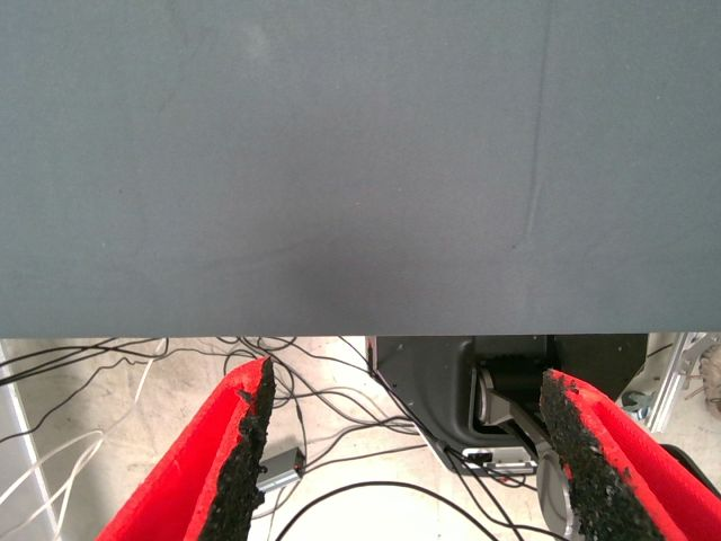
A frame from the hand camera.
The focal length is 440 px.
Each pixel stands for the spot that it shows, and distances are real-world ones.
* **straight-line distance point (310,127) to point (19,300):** 23 cm.
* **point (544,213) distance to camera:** 28 cm.
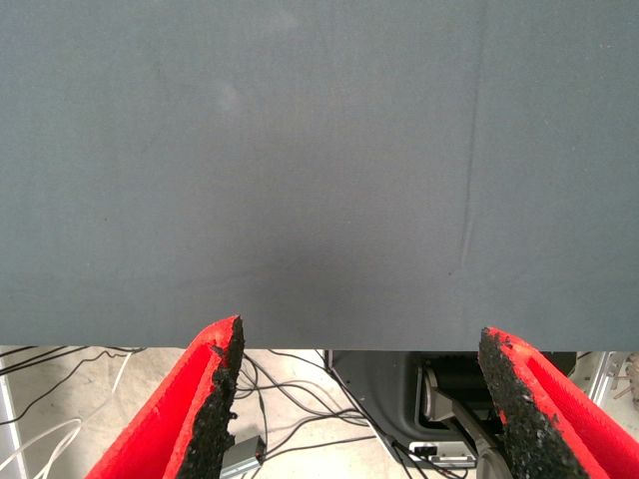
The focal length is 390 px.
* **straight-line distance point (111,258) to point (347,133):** 20 cm.
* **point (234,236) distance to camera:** 28 cm.
